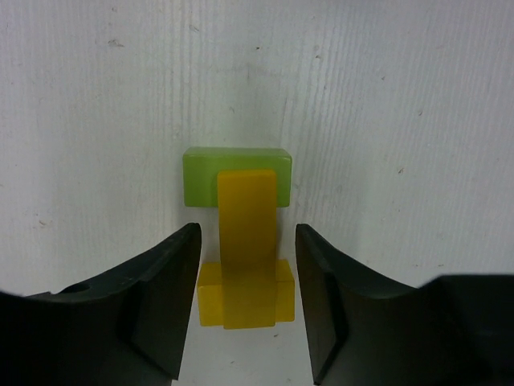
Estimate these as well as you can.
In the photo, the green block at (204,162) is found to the left of the gripper.
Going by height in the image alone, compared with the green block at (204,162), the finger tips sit lower.
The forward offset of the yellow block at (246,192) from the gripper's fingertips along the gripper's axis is 1.4 cm.
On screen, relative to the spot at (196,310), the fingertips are higher.
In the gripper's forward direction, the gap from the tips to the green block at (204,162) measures 2.4 cm.
